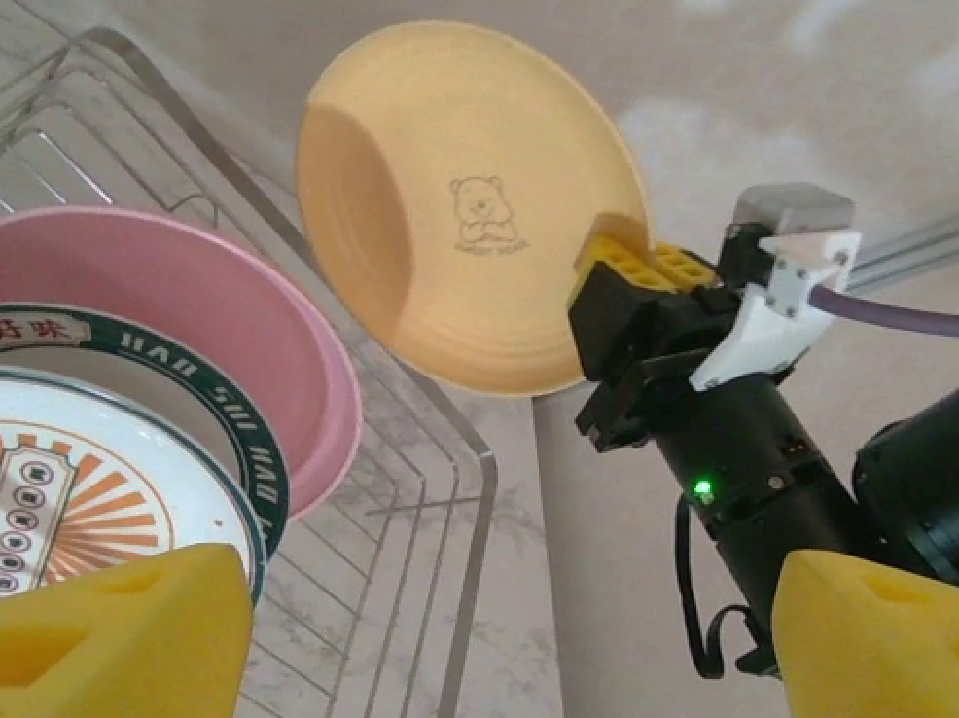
Would the pink plate at (154, 271) be cut away before the middle if you cropped the photo bit by bit from its left side?
Answer:
yes
Splitting the image down the middle, would the left piece hold more or less of the pink plate at (154, 271) than the right piece?
Answer:
more
